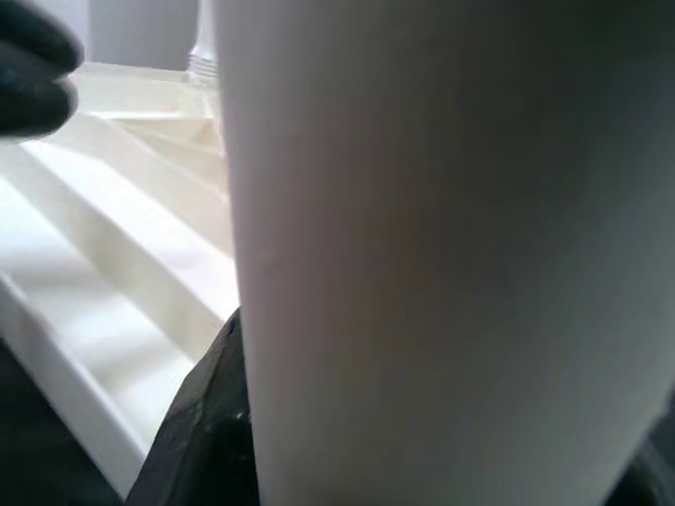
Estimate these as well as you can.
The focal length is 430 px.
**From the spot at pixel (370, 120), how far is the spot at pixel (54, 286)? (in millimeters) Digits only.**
205

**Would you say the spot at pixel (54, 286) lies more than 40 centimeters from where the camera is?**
no

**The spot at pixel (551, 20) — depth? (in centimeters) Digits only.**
4.0

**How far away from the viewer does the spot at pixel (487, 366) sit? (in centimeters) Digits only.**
5.4

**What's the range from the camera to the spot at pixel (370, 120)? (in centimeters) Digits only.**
4.6

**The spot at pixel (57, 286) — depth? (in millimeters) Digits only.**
198

